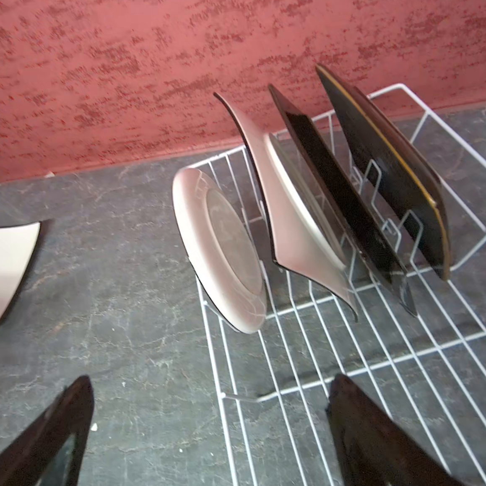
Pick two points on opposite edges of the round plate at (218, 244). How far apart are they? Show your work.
Actual size: about 18.2 cm
Opposite edges: (181, 169), (258, 328)
Apparent size = sqrt((258 - 181)^2 + (328 - 169)^2) = 177 px
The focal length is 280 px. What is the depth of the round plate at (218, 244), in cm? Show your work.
Distance from the camera = focal length * actual size / apparent size = 280 * 18.2 / 177 = 28.8 cm
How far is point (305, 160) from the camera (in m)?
0.227
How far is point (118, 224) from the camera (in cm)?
56.2
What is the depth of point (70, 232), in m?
0.589
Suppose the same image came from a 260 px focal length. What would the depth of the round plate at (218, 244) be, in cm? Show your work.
Distance from the camera = focal length * actual size / apparent size = 260 * 18.2 / 177 = 26.7 cm
